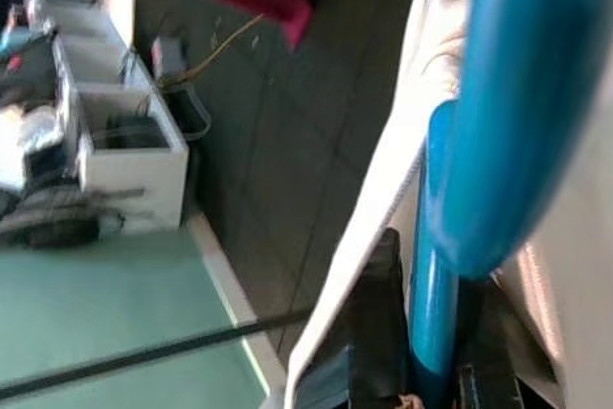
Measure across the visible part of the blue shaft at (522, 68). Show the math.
True size ≈ 1.4 cm
Endpoints: (466, 59), (597, 82)
Size in pixels = sqrt((597 - 466)^2 + (82 - 59)^2) = 133 px
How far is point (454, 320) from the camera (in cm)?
6.7
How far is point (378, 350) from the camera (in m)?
0.068
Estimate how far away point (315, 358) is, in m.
0.069
